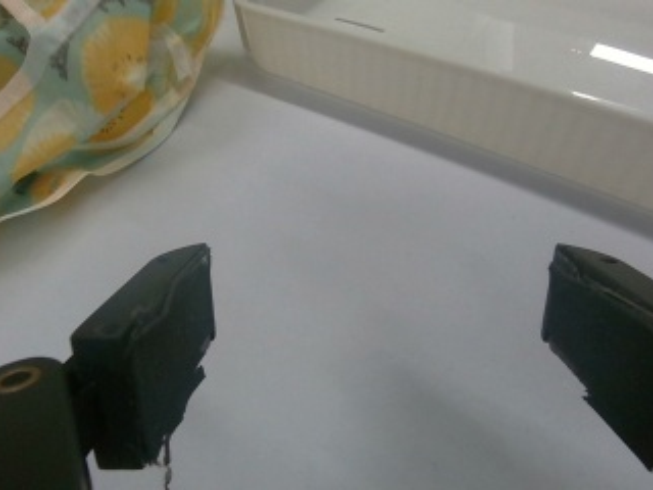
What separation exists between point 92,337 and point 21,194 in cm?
15.2

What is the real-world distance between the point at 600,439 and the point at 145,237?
176mm

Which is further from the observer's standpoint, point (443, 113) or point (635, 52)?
point (635, 52)

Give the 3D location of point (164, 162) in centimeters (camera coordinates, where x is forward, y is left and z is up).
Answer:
(21.0, 7.6, 3.9)

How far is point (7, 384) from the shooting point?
0.062m

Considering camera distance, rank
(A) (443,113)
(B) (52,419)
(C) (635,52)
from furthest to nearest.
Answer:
1. (C) (635,52)
2. (A) (443,113)
3. (B) (52,419)

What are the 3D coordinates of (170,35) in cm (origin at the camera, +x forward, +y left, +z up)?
(20.1, 7.0, 9.4)

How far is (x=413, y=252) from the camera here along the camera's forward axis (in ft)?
0.571

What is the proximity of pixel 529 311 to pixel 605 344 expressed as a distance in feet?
0.272

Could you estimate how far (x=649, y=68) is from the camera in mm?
239

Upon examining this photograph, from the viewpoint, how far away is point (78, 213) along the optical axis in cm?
19.3

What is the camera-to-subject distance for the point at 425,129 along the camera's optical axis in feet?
0.709

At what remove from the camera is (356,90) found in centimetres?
21.5

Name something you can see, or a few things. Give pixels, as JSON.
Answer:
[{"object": "bag", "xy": [39, 70]}]

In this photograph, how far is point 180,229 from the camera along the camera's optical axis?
186mm

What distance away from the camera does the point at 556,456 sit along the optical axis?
127 millimetres

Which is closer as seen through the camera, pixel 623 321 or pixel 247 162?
pixel 623 321

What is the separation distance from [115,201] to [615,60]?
27.4 cm
